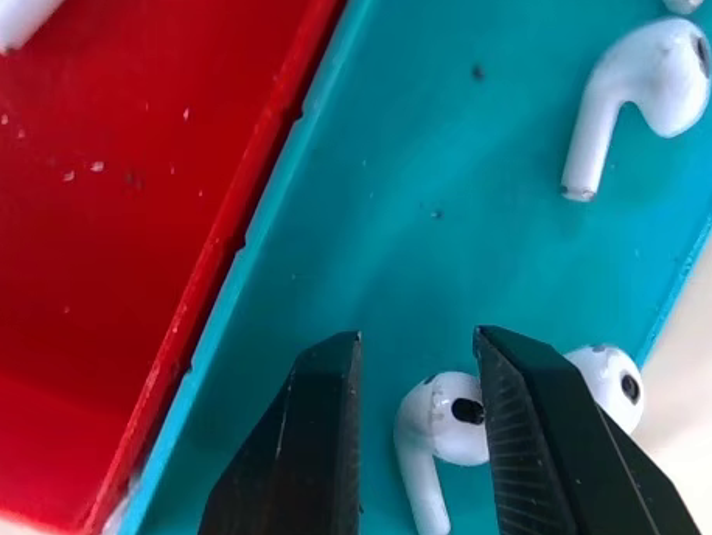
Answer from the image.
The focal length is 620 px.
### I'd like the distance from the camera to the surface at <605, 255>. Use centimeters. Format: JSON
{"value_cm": 12.0}

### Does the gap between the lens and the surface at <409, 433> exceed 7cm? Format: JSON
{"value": true}

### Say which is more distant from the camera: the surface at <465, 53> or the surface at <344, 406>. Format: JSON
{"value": "surface at <465, 53>"}

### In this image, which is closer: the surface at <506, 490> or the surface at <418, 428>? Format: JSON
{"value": "surface at <506, 490>"}

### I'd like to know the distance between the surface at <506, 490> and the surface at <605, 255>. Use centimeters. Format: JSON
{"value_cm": 6.0}

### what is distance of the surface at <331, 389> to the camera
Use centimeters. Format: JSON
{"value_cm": 7.5}

